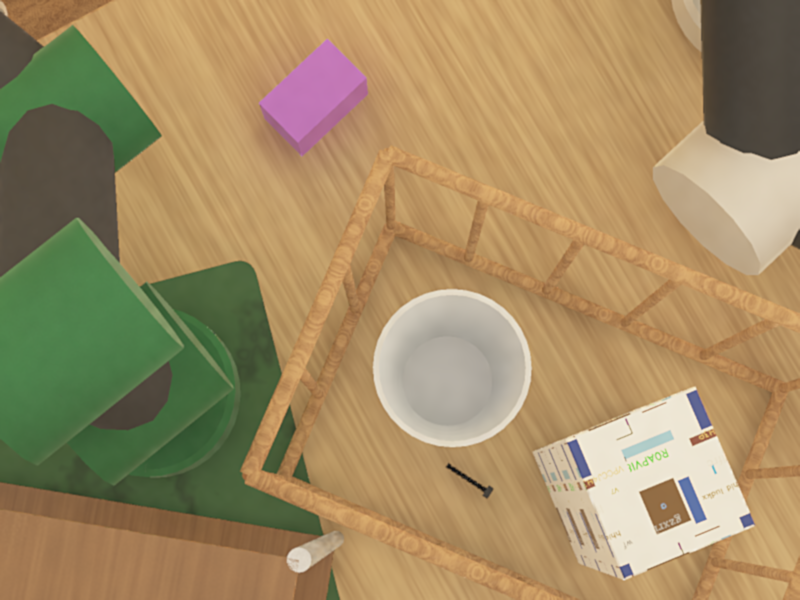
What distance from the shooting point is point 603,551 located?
28.80 inches

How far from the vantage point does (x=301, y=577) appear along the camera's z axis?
34.26 inches

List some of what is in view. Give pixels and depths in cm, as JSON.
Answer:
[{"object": "block", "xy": [314, 97], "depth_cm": 88.0}, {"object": "bolt", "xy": [470, 480], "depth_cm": 87.8}]

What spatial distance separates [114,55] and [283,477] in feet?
0.939

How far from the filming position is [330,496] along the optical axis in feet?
2.864

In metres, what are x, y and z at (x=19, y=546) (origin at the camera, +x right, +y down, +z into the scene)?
(-0.147, 0.095, 0.569)

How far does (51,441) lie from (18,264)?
79 mm

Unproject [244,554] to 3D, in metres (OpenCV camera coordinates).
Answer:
(-0.060, 0.098, 0.569)

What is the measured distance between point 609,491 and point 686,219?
204mm

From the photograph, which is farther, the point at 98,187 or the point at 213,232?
the point at 213,232

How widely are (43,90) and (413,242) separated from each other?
0.805ft

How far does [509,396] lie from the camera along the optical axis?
0.825 m

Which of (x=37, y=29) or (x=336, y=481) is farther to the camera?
(x=37, y=29)

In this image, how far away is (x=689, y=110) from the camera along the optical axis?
0.916 metres

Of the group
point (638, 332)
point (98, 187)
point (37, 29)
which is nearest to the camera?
point (98, 187)

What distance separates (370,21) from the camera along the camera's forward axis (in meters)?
0.924

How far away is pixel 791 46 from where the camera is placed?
733mm

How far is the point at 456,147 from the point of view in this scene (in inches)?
35.94
